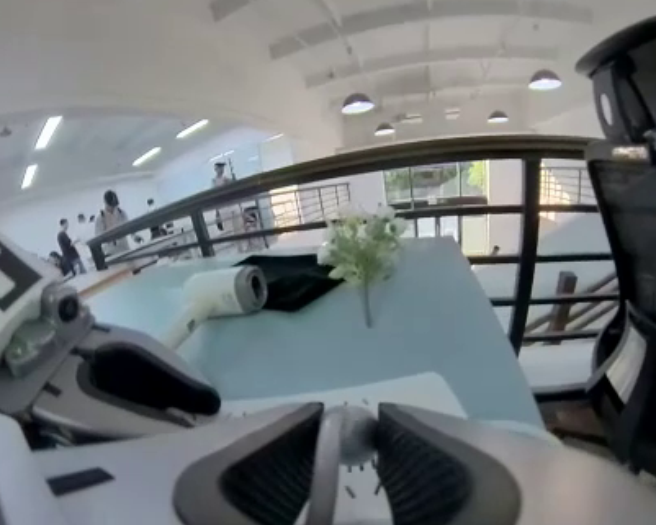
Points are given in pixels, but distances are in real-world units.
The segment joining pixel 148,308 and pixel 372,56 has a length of 5.49 m.
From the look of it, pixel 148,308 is 0.48 m from the camera.
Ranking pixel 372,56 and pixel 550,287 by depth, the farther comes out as pixel 372,56.
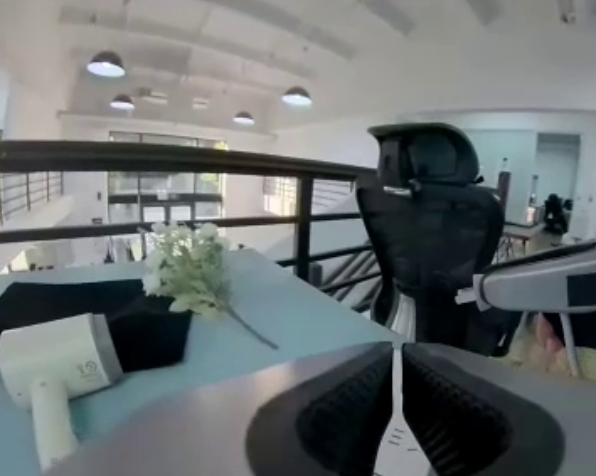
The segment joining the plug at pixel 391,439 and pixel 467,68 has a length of 4.27 m.
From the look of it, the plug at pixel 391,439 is 0.17 m from the camera.
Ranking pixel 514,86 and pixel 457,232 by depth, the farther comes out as pixel 514,86.
